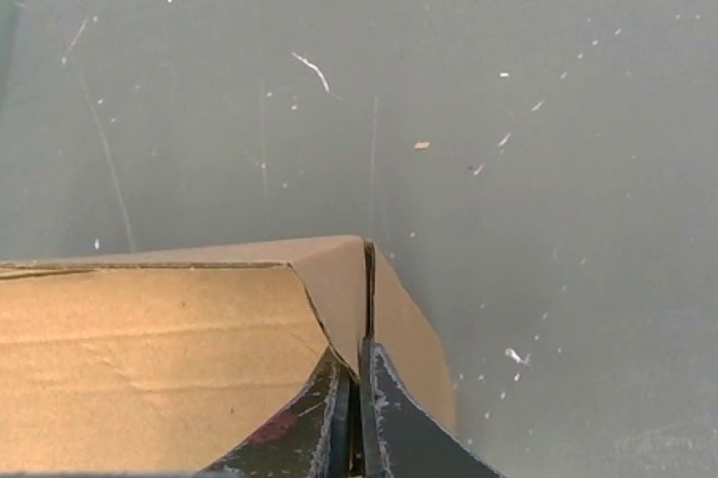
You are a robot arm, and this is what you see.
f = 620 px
Along the gripper's forward direction, how far do the fingertips have left to the cardboard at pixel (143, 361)? Tell me briefly.

1.6 cm ahead.

Lateral offset, tool tip to the cardboard? Tell me briefly.

6.3 cm left, more or less.

